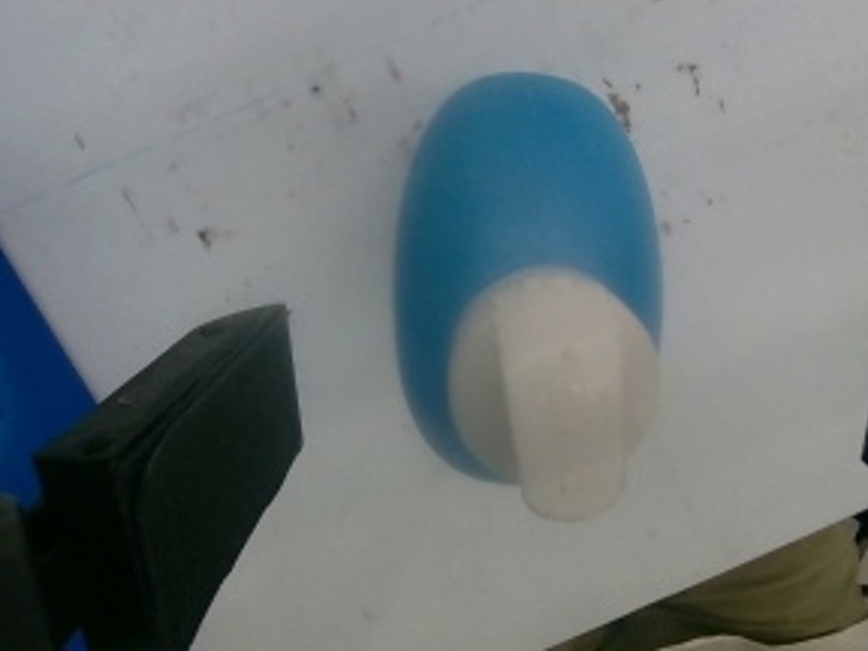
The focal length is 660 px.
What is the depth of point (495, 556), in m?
0.32
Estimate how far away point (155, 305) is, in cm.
27.3
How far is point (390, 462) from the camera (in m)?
0.30
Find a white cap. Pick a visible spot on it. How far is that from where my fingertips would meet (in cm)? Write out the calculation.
Where the fingertips would meet: at (575, 327), depth ≈ 11.2 cm
White cap: at (553, 363), depth ≈ 9.3 cm
Ahead = object depth - fingertip depth = 9.3 - 11.2 = -1.9 cm
Right of the fingertips ≈ -0.5 cm
Down from the fingertips ≈ 0.4 cm
Total distance = √(ahead² + right² + down²) = √((-1.9)² + (-0.5)² + 0.4²) = 2.0 cm
